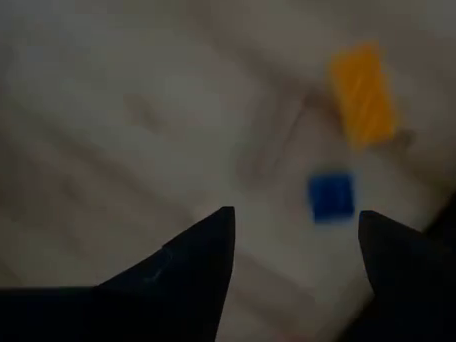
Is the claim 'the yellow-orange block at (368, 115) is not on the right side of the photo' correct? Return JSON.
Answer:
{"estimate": "no"}
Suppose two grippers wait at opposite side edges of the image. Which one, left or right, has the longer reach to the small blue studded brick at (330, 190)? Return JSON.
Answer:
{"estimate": "left"}
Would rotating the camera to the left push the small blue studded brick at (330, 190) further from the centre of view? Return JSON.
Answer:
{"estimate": "yes"}
